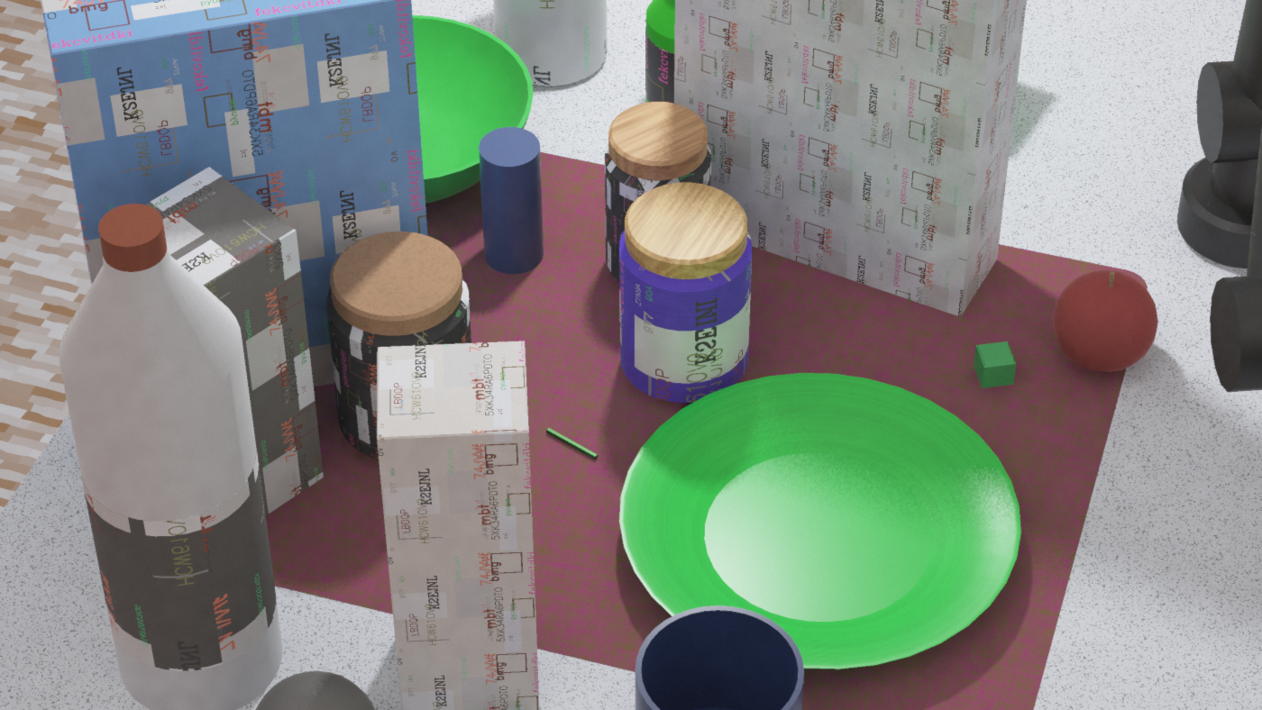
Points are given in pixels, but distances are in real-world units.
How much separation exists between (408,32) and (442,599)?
1.007 ft

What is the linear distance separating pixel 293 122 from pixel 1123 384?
1.683ft

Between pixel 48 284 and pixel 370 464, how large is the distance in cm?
127.0

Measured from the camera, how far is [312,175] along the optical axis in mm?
1625

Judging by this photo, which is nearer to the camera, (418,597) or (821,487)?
(418,597)

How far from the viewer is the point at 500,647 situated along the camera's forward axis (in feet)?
5.00

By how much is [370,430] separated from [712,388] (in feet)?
0.66

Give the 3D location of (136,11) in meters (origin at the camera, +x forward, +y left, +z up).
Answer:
(1.550, 0.260, 0.181)

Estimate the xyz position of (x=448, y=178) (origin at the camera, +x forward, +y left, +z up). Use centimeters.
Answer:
(179.5, 11.1, 10.7)

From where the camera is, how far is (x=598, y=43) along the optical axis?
192.7cm

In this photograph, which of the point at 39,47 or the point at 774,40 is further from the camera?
the point at 39,47

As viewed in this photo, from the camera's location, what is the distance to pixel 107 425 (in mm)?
1409

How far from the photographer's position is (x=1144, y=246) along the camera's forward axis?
1.82m

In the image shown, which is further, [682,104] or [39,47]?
[39,47]

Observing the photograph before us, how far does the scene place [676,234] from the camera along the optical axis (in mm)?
1661

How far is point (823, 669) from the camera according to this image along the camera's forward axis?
62.32 inches

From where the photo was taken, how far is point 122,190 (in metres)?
1.60
